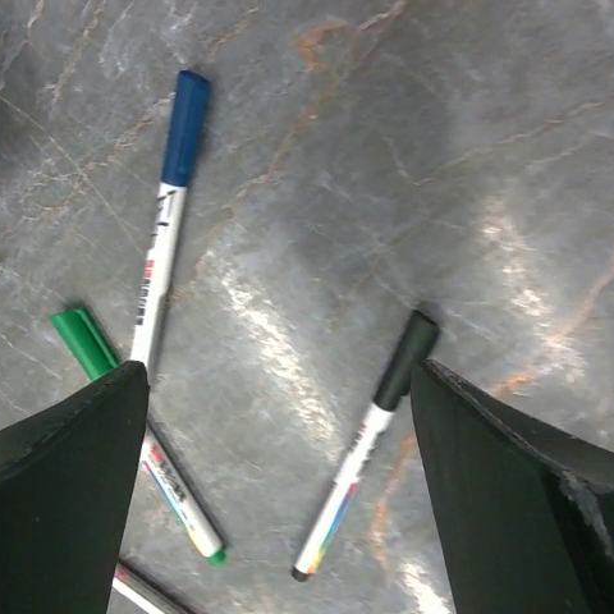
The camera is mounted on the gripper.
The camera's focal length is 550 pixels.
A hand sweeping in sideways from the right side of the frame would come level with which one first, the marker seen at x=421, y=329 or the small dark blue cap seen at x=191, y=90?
the marker
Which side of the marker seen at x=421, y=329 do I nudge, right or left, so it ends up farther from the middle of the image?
left
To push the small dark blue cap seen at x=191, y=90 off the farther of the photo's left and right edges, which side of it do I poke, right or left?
left
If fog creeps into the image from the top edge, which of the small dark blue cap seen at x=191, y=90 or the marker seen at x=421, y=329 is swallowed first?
the small dark blue cap
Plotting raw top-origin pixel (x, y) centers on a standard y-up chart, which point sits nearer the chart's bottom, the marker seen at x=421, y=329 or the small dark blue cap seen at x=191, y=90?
the small dark blue cap
